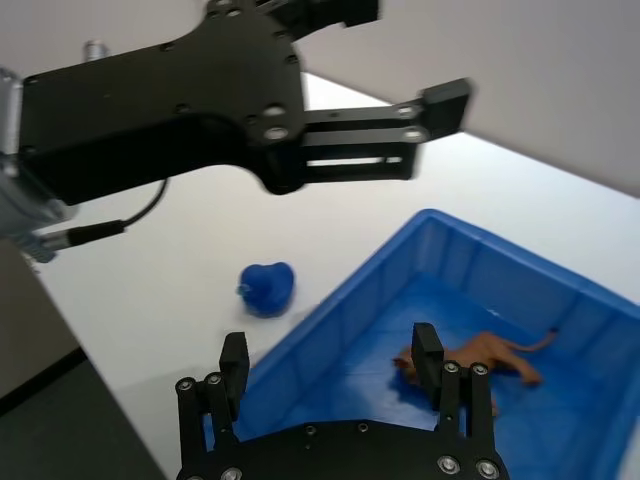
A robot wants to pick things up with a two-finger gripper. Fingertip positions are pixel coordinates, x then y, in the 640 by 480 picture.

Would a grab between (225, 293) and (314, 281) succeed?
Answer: Yes

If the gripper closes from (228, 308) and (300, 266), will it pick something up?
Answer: Yes

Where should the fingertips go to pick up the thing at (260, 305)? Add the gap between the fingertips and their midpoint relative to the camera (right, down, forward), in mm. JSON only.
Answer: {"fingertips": [[232, 319], [303, 265]], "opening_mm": 81, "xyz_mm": [-43, 45, 349]}

